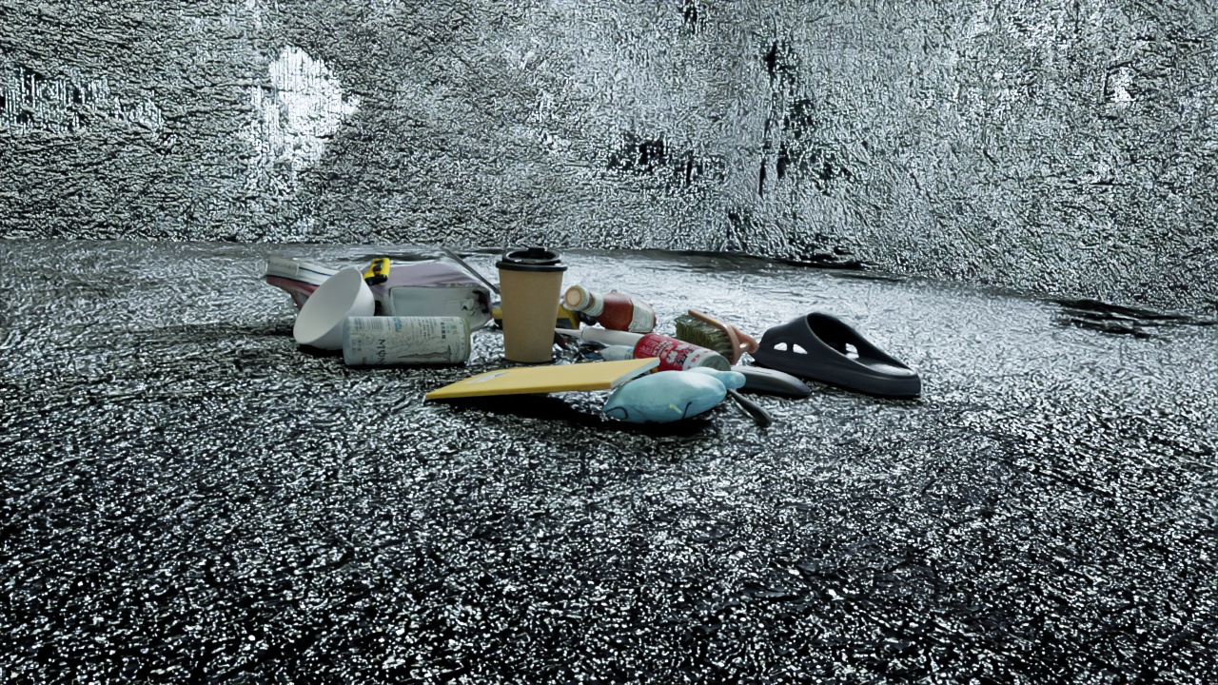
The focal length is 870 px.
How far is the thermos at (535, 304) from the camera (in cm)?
112.8
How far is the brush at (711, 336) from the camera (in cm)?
119.0
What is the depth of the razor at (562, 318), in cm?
135.7
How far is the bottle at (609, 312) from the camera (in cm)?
126.6
